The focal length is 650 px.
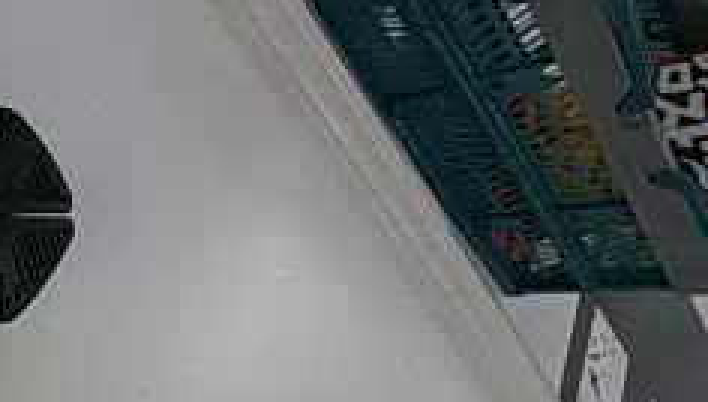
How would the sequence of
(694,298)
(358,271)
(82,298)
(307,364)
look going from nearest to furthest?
(82,298) → (307,364) → (358,271) → (694,298)

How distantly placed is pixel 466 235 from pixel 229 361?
0.768ft

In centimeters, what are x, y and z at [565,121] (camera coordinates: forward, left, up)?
(39.2, -11.9, 4.6)

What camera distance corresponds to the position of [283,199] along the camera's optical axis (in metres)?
0.358

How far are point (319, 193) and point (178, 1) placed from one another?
13.3 cm

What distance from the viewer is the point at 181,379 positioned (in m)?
0.293

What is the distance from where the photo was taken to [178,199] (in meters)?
0.304

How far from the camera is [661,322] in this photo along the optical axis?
334.6cm

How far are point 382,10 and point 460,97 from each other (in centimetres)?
7.1

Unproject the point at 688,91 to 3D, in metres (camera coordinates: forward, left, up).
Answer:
(0.480, -0.228, 0.075)

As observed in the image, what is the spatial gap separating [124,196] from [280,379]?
0.131 meters

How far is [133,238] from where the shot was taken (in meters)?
0.283

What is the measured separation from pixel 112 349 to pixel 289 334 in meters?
0.108

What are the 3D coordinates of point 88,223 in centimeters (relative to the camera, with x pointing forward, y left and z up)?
(26.6, 11.3, -1.0)

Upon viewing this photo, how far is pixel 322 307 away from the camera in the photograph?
0.374 m

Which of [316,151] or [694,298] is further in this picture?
[694,298]

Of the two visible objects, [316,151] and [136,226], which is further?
[316,151]

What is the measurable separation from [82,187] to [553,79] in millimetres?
251

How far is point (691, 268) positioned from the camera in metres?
0.439

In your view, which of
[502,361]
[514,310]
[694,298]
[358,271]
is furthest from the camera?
[694,298]

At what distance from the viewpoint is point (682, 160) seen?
459mm

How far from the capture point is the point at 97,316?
26.5 cm
